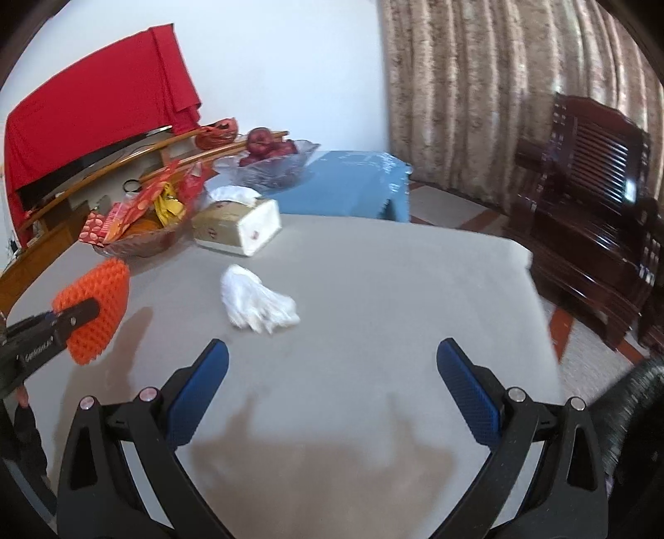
- Which is the more distant of pixel column 198, row 325 and pixel column 268, row 81?
- pixel column 268, row 81
- Which is the more distant of pixel column 173, row 319 and pixel column 200, row 128?
- pixel column 200, row 128
- Which is the more distant of pixel column 229, row 276 and pixel column 277, row 362?
- pixel column 229, row 276
- Let me know the depth of pixel column 375, row 231. Answer in cm.
- 35.6 centimeters
- What is the Euclidean distance between pixel column 200, row 128 and pixel column 173, row 319 in cm?
- 119.1 centimeters
